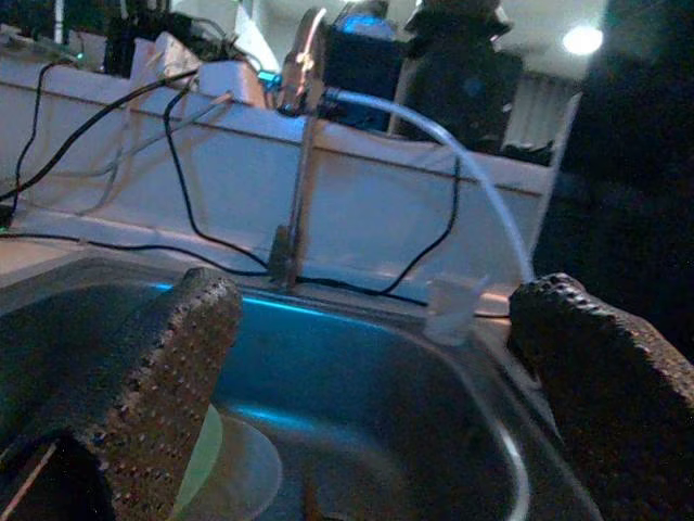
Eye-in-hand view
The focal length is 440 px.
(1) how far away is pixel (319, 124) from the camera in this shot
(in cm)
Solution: 58.4
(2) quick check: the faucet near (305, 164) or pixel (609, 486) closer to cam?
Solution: pixel (609, 486)
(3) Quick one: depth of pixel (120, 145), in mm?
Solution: 606
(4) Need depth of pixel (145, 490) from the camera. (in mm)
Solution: 61
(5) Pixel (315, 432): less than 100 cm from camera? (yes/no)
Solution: Yes.
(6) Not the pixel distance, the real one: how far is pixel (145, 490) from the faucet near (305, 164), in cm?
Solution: 53.2
